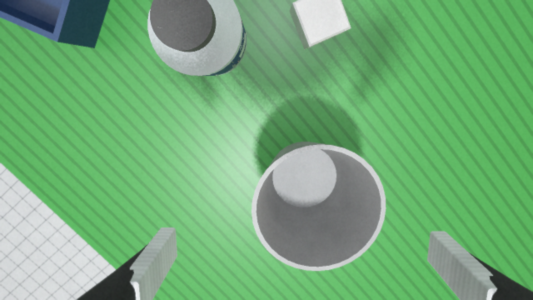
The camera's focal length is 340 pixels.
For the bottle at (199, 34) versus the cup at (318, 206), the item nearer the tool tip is the bottle.
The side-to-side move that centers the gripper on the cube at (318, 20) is 19 mm right.
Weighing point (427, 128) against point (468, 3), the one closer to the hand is point (427, 128).
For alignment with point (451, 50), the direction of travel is right.
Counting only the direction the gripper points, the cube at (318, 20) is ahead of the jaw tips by 127 mm.
